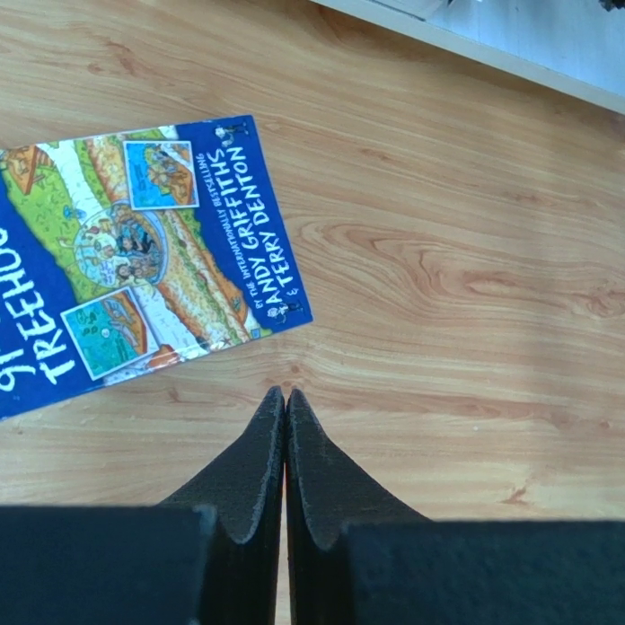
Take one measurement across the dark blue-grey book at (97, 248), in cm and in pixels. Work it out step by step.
True size ≈ 12.9 cm
Edges: (64, 141), (137, 376)
Apparent size = √((137 − 64)² + (376 − 141)²) = 246 px
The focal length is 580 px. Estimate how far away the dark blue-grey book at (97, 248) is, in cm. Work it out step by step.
Depth = focal length × true size / apparent size = 580 × 12.9 / 246 = 30.4 cm
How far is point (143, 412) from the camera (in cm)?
32.8
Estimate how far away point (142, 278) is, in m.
0.316
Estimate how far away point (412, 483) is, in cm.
39.0
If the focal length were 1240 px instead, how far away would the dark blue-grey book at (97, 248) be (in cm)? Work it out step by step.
Depth = focal length × true size / apparent size = 1240 × 12.9 / 246 = 65.0 cm
